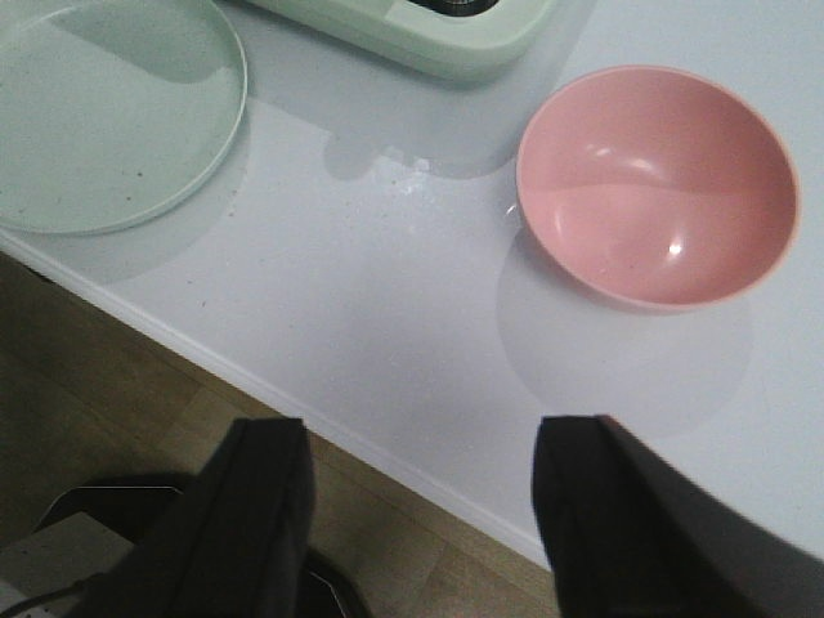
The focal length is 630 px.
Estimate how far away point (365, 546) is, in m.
1.031
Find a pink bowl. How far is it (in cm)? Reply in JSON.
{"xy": [657, 186], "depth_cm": 35.2}
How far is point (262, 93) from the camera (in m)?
0.390
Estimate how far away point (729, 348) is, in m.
0.338
